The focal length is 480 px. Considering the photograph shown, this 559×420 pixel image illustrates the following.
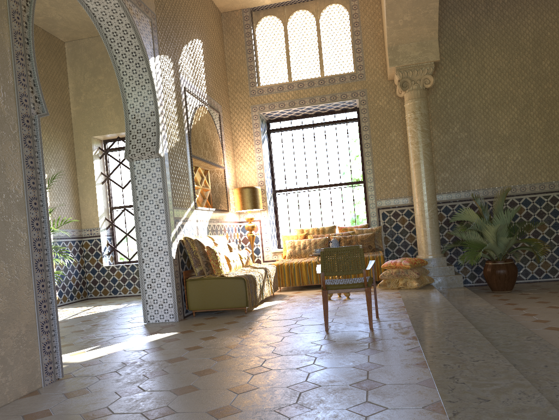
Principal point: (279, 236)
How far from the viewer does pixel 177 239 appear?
945 cm

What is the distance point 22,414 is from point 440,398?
3788mm

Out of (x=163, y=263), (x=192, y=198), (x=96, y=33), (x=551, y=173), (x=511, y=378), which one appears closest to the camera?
(x=511, y=378)

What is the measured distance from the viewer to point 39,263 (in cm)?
553

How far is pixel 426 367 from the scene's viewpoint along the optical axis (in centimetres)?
485

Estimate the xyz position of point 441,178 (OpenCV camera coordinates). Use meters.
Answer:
(4.33, -1.57, 12.90)

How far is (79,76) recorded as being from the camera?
14879 millimetres

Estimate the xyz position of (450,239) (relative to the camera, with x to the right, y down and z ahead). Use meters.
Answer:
(4.55, 0.06, 12.89)

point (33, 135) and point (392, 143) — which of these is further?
point (392, 143)

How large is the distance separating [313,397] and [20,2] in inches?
214

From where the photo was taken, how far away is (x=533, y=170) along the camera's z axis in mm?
12460

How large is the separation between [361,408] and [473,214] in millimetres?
8880

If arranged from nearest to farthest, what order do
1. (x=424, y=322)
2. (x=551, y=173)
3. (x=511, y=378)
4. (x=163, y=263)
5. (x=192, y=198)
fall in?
(x=511, y=378)
(x=424, y=322)
(x=163, y=263)
(x=192, y=198)
(x=551, y=173)

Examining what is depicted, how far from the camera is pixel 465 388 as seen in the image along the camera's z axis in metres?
4.17

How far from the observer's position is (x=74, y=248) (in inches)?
572

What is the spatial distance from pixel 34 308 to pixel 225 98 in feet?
31.2

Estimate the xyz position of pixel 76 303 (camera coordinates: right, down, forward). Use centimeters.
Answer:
(-594, 194, 1417)

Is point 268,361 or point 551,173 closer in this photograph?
point 268,361

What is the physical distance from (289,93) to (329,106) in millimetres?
1206

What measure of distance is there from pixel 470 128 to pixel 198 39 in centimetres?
733

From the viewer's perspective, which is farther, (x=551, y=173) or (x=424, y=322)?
(x=551, y=173)

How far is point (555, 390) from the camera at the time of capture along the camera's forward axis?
4.41 meters

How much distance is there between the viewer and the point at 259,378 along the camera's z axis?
5.01m
